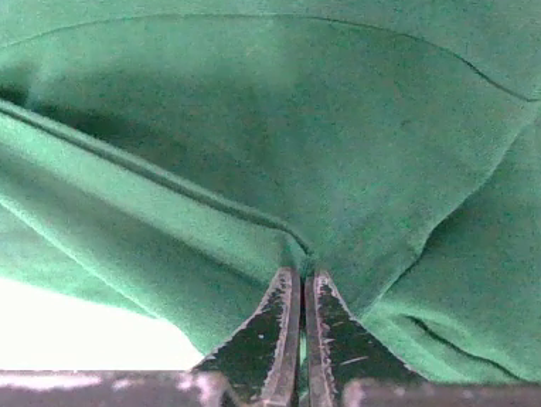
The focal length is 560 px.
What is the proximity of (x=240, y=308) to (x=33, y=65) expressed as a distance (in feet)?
0.381

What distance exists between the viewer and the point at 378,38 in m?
0.156

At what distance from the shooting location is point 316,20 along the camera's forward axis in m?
0.161

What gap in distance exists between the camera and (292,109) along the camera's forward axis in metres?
0.176

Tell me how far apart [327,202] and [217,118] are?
0.154 ft

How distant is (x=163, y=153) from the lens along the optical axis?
0.651 ft

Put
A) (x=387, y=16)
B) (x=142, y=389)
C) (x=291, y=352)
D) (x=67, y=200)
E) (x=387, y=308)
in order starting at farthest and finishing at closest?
(x=67, y=200)
(x=387, y=308)
(x=387, y=16)
(x=291, y=352)
(x=142, y=389)

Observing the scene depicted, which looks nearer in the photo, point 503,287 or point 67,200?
point 503,287

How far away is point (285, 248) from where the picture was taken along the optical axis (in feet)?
0.597

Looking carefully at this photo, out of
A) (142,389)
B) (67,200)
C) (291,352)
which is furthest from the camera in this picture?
(67,200)

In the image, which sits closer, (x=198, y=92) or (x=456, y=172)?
(x=456, y=172)

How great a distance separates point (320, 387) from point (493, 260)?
0.106m

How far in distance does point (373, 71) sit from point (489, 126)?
37mm

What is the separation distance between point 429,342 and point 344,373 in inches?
4.37

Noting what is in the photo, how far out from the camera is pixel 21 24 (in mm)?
205

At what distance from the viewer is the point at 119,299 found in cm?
25.3

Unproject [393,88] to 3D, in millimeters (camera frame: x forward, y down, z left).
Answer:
(159, -33, -36)

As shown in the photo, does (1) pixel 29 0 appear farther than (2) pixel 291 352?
Yes

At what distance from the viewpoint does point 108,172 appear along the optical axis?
0.666 ft

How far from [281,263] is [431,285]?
0.048 metres

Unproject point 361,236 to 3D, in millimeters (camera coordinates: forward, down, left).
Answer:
(175, 10, -29)

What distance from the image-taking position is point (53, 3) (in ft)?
0.642

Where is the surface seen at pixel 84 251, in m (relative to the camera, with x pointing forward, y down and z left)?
(0.214, 0.018, 0.070)
